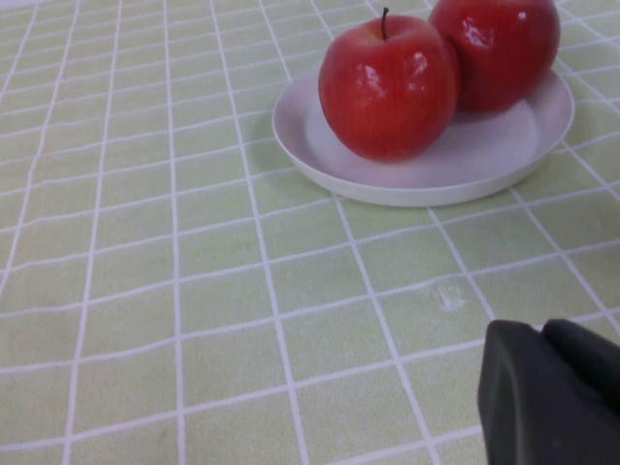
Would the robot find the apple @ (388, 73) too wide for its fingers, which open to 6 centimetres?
yep
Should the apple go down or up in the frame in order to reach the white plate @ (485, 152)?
down
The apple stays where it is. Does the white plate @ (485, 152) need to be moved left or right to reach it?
left
